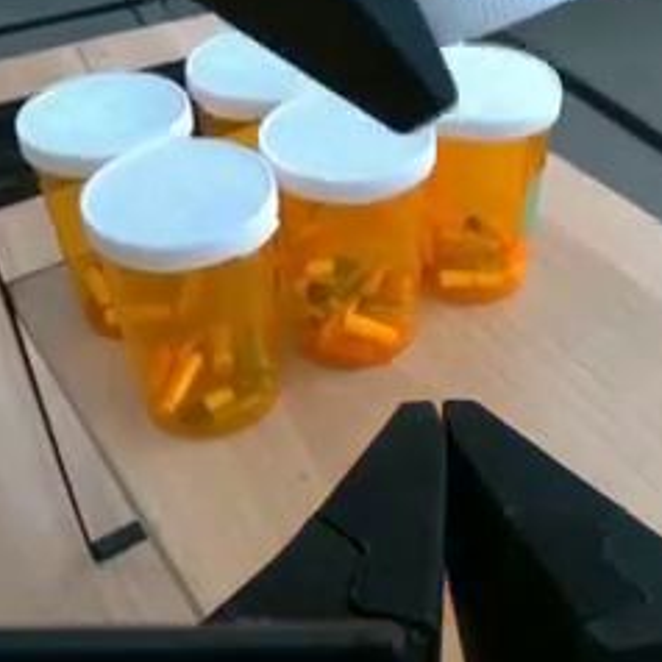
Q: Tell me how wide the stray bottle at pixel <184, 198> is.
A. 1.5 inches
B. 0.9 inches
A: A.
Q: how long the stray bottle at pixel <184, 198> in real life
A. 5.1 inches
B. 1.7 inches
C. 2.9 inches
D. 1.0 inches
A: C.
